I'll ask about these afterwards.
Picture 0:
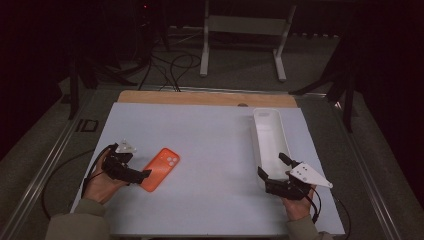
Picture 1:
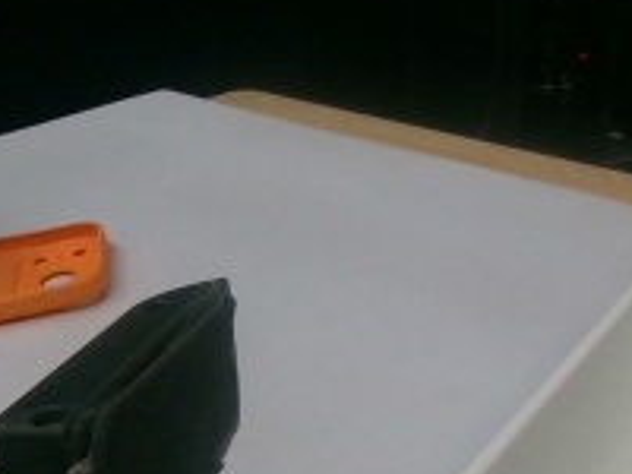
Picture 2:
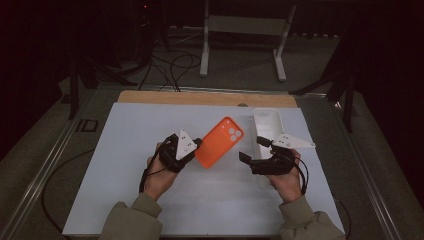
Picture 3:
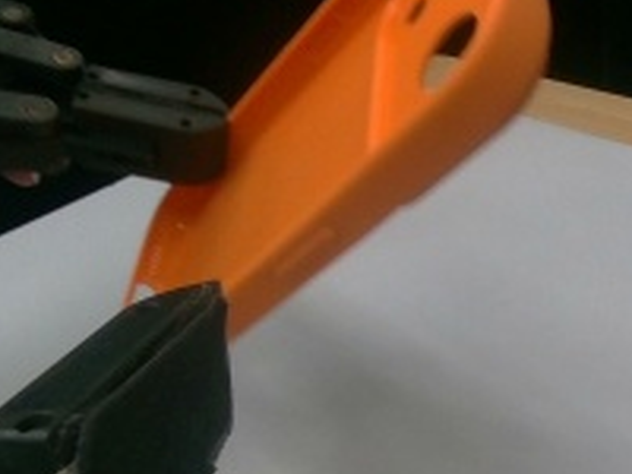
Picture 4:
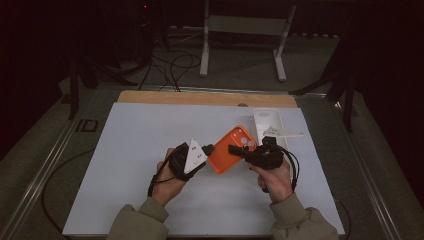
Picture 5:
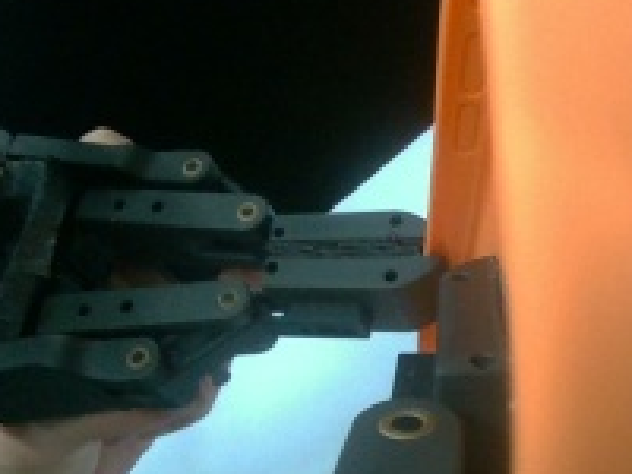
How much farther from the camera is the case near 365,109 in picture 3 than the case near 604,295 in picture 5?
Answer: 9.5 cm
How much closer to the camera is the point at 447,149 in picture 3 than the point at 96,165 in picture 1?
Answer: 43.8 cm
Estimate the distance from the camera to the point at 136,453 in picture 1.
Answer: About 7.2 cm
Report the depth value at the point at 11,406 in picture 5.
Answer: About 17.4 cm
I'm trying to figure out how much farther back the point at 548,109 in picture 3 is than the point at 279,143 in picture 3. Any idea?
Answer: About 35.5 cm
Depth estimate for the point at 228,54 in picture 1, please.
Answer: About 159.1 cm
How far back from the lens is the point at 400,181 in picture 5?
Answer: About 55.2 cm
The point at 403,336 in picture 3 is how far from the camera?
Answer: About 34.7 cm
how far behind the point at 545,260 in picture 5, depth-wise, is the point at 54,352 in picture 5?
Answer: About 10.6 cm
